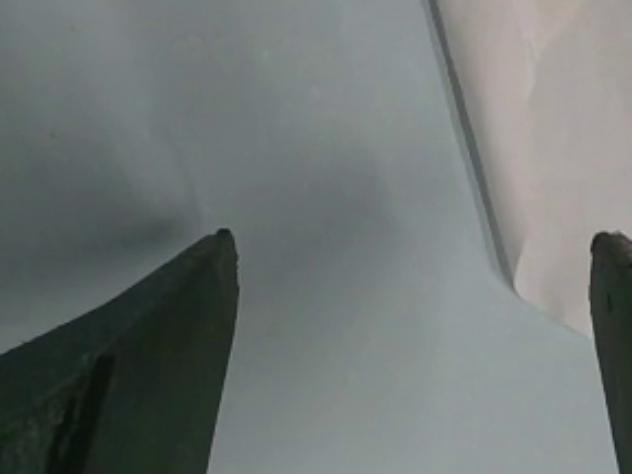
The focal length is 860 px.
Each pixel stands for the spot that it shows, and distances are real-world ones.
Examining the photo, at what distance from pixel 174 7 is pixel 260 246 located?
0.153ft

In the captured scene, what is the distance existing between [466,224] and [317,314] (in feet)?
0.13

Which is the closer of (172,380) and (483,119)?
(172,380)

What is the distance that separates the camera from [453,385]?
19.0 centimetres

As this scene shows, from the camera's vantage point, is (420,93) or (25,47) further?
(420,93)

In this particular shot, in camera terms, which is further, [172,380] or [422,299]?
[422,299]

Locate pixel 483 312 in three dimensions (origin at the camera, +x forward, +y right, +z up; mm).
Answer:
(191, 38, -16)

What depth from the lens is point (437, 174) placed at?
0.18 metres

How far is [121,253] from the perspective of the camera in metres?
0.15

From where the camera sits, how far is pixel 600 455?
0.704 ft

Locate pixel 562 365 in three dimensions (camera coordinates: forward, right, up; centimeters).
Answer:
(20.4, 5.9, -3.1)

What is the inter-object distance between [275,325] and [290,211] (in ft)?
0.07

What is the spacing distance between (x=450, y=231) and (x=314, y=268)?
3.2 cm

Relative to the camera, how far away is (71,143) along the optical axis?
0.15 metres

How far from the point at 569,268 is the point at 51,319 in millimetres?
115

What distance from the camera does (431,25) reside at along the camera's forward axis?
174mm

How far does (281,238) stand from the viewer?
0.548 feet

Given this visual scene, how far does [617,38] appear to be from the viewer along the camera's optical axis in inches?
7.66

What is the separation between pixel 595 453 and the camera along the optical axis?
214 mm

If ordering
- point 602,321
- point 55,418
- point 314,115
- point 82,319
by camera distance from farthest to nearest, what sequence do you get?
point 314,115 > point 602,321 > point 82,319 > point 55,418

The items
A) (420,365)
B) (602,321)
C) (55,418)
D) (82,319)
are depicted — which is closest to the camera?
(55,418)

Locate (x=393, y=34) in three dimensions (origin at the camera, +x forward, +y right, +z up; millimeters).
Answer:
(170, 16, 42)

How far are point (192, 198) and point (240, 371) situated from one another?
0.04 metres
